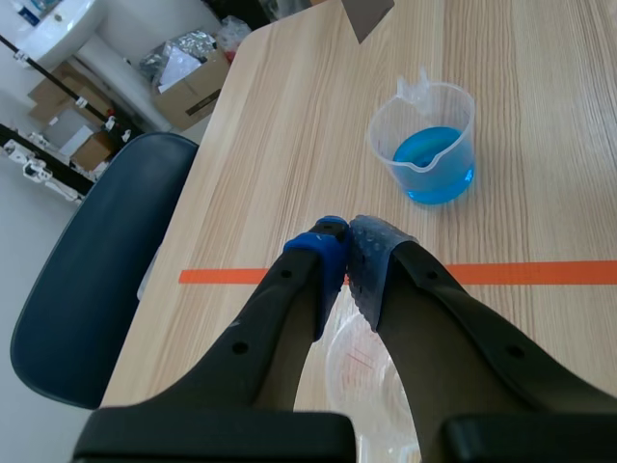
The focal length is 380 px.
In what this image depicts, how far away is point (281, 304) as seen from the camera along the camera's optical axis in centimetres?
8.2

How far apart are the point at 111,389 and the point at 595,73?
2.113ft

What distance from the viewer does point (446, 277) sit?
9.2 cm

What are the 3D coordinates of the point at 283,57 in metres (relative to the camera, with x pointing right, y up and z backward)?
(-0.048, 0.315, -0.656)

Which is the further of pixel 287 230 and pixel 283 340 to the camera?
pixel 287 230

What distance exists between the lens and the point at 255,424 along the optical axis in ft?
0.146

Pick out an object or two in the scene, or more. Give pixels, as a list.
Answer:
- empty beaker (362, 370)
- blue beaker (429, 145)

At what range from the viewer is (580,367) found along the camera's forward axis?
0.267 meters

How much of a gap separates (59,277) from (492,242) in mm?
572

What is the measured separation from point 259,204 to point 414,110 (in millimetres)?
231

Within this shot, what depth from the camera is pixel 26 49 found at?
70.38 inches

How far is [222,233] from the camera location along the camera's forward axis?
51.3 cm

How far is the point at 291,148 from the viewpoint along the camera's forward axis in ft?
1.739

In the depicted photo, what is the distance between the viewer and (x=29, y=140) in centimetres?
158.7

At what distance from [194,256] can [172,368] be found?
150mm

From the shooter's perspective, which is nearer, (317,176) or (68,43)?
(317,176)

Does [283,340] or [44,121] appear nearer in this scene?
[283,340]

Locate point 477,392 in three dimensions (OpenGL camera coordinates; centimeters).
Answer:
(3.0, -2.8, -6.8)
